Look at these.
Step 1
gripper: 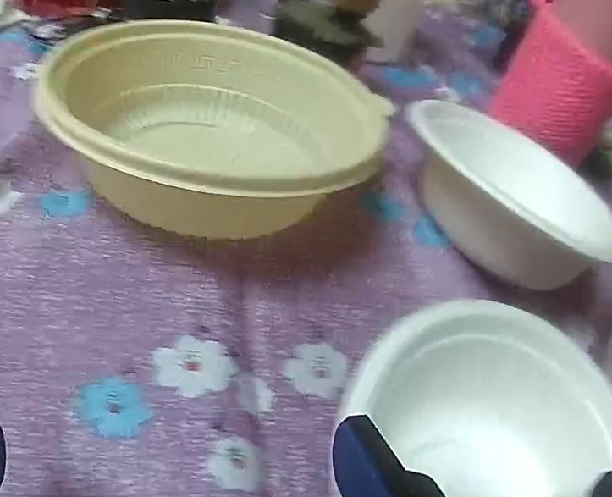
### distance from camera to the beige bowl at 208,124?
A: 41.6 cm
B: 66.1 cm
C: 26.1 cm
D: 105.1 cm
C: 26.1 cm

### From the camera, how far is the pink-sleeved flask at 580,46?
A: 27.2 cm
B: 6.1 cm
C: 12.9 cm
A: 27.2 cm

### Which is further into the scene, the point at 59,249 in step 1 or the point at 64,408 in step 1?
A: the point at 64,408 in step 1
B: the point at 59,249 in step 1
B: the point at 59,249 in step 1

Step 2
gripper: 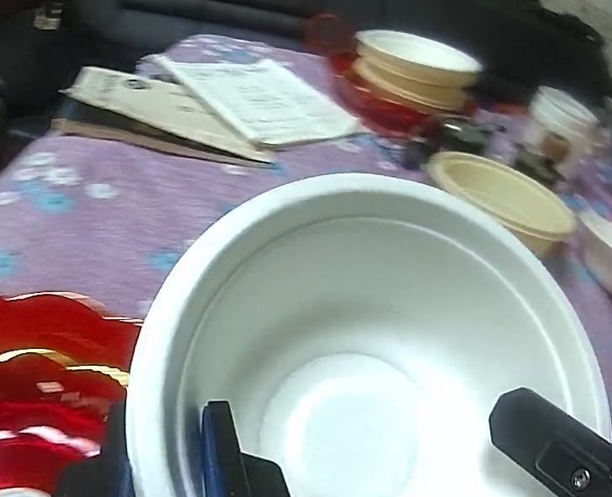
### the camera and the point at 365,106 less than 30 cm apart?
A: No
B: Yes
A: No

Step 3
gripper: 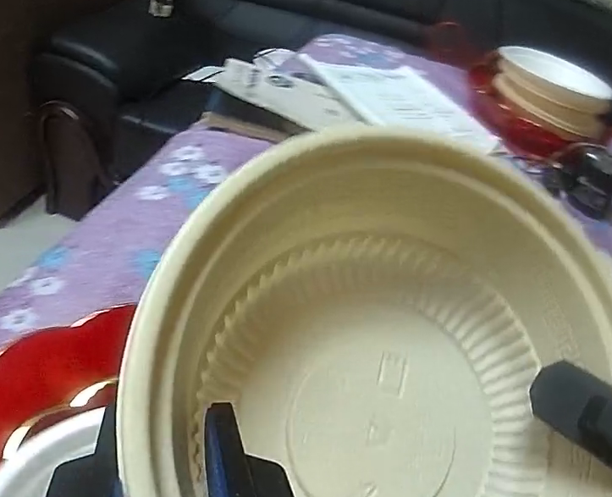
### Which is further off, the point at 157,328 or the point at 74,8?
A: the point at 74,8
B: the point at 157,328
A: the point at 74,8

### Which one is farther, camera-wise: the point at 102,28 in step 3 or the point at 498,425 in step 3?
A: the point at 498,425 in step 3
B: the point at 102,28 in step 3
B: the point at 102,28 in step 3

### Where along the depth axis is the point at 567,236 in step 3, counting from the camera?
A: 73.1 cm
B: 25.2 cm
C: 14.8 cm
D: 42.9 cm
C: 14.8 cm

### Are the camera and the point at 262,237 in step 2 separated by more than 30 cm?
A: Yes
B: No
B: No

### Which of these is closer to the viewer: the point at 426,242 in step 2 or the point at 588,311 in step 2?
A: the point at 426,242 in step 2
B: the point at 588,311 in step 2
A: the point at 426,242 in step 2

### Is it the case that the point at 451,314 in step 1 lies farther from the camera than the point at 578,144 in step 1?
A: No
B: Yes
A: No

